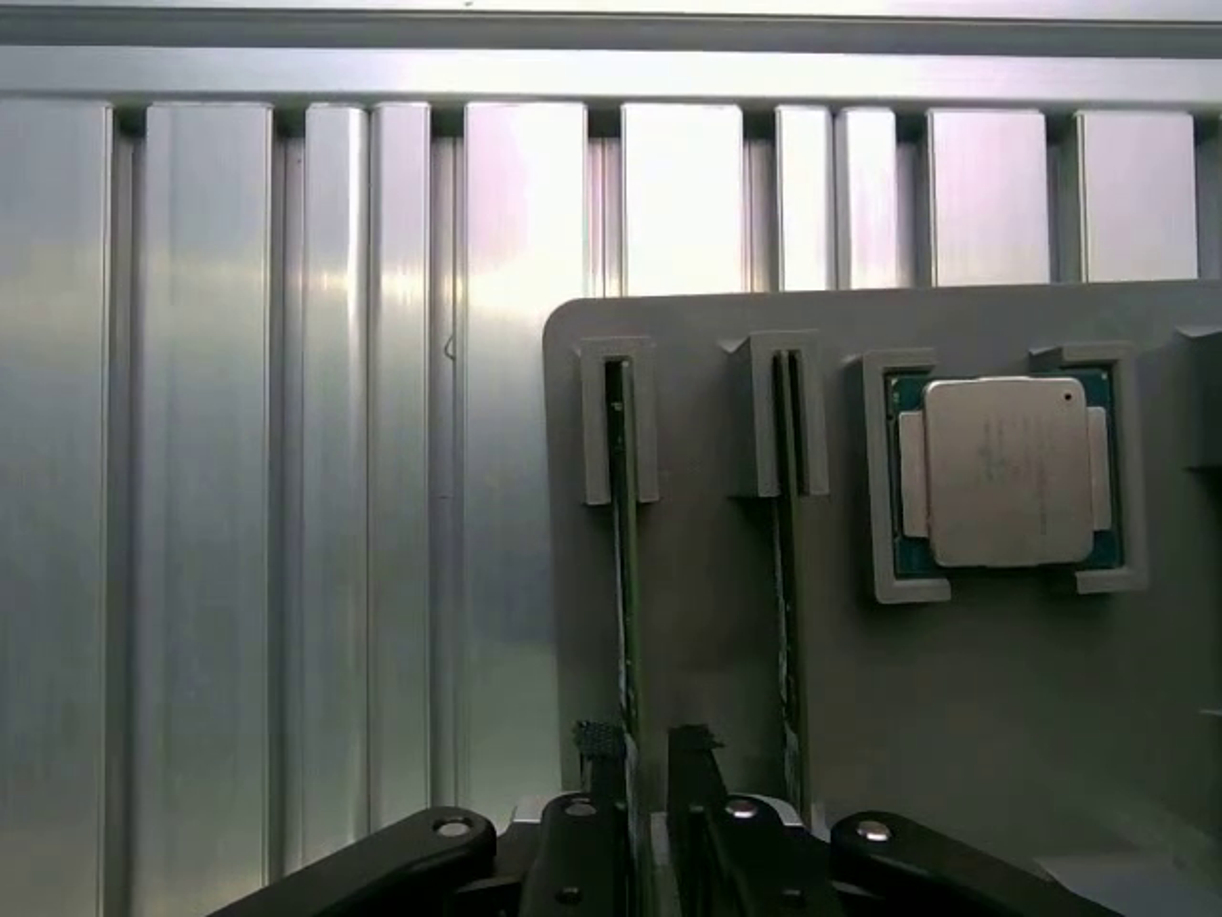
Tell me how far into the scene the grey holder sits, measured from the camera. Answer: 179 millimeters
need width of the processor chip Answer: 37 millimeters
